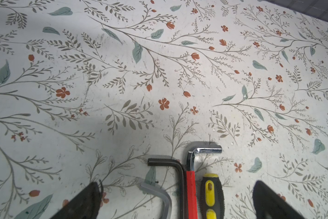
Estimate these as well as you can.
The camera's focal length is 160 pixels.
Moving straight along its axis, the tool tip reaches the level of the orange-sleeved hex key seen at x=164, y=204 after 4.4 cm.
Looking down the gripper's axis, the fingertips are behind the red-sleeved chrome hex key seen at x=191, y=193 by 5.3 cm.
In the left-right direction, the orange-sleeved hex key seen at x=164, y=204 is displaced from the claw by 1.1 cm to the left.
